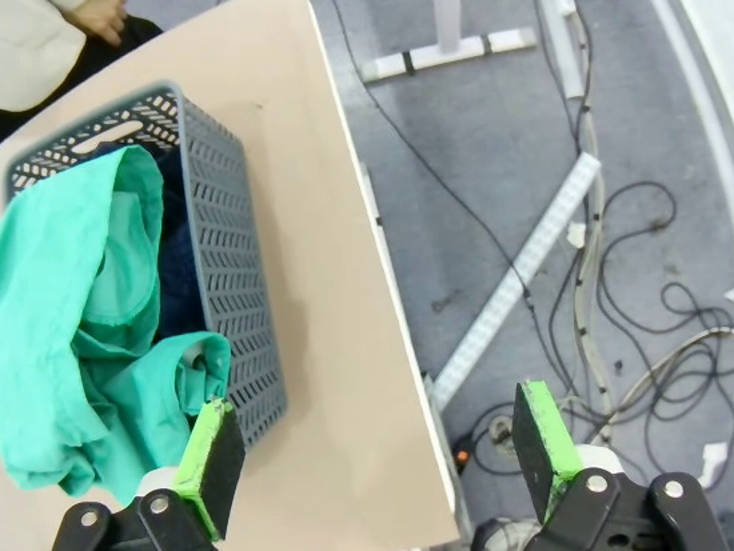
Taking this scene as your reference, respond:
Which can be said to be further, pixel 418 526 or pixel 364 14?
pixel 364 14

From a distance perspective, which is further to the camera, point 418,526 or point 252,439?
point 418,526

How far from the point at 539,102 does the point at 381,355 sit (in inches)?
42.50

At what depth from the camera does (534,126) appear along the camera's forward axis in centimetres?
123.3

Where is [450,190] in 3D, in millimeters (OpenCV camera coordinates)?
(221, -230, 1278)

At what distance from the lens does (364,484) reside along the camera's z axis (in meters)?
0.427

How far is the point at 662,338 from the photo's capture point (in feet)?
3.805

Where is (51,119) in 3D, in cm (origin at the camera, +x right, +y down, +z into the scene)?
(-39.7, -19.9, 49.9)

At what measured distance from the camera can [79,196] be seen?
0.285 metres

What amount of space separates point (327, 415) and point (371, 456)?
0.056 meters

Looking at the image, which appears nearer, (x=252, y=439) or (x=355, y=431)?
(x=252, y=439)

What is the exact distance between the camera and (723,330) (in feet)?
3.660

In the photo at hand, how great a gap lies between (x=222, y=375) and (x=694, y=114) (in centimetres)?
143.3

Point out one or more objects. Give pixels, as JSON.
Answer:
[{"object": "green garment", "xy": [70, 326]}]

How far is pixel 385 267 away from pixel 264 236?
0.116 meters

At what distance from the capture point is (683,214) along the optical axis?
45.14 inches

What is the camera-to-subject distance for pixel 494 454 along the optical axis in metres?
1.253

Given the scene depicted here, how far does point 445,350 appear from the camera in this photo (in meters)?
1.283
